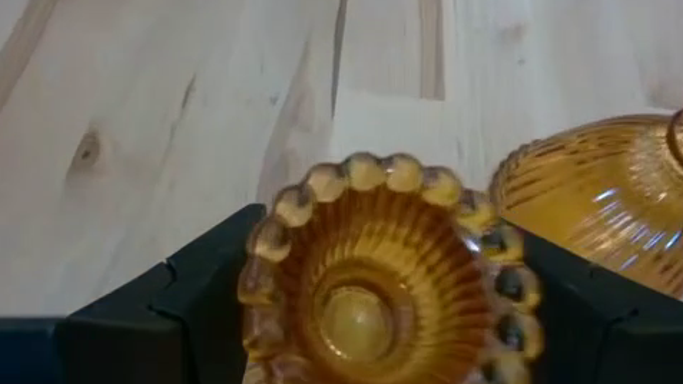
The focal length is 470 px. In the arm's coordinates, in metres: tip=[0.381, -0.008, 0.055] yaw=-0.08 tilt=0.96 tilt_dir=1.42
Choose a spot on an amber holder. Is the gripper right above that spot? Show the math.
Amber holder: pixel (390, 291)
Spot straight below the gripper: (340, 286)
Error right in the picture ≈ 0.000 m
Error up in the picture ≈ -0.021 m
Picture right, in the arm's axes = (cos(yaw), sin(yaw)) = (cos(-0.08), sin(-0.08)) = (0.997, -0.080)
Picture up, in the arm's axes = (-sin(yaw), cos(yaw)) = (0.080, 0.997)
Move = error right × picture right + error up × picture up = 0.000 × (0.997, -0.080) + (-0.021) × (0.080, 0.997) = (-0.002, -0.021) m
Goal = tip + move = (0.381, -0.008) + (-0.002, -0.021) = (0.379, -0.029) m
Length of the move = √((-0.002)² + (-0.021)²) = 0.021 m
Lined up (within 0.02 m)? 0.021 ≥ 0.02, so no
